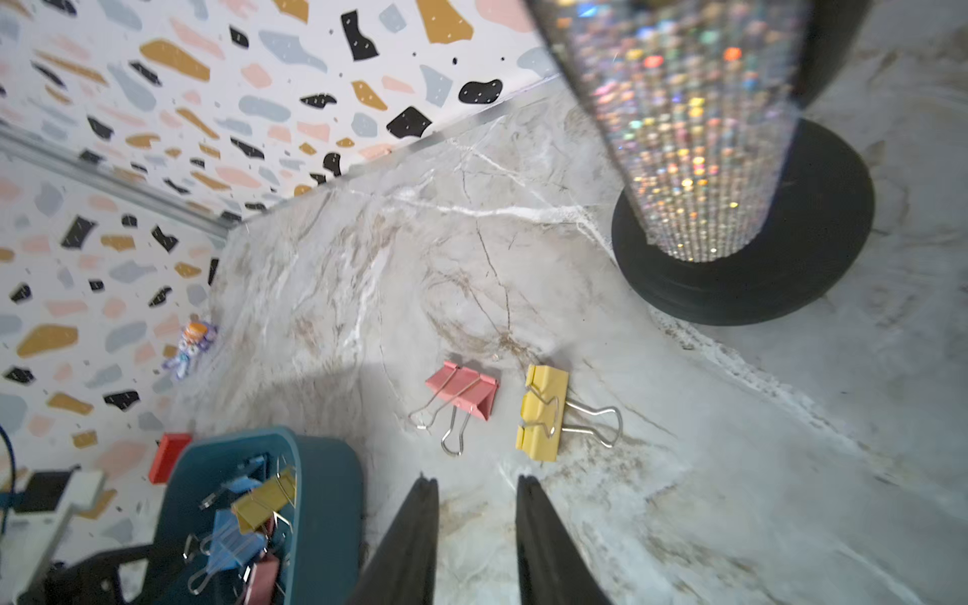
Q1. Given the pink binder clip near <465, 387> and the yellow clip near <539, 435>, which one is closer to the end-effector's fingertips?
(A) the pink binder clip
(B) the yellow clip
A1. B

Q2. Relative position in the image: is the pink binder clip near <465, 387> right or left of the black stand near <744, 288>?
(A) left
(B) right
A2. A

Q3. Benchmarked against the pink binder clip near <465, 387>, is the black stand near <744, 288> farther or closer from the viewer's standpoint?
(A) closer
(B) farther
A3. A

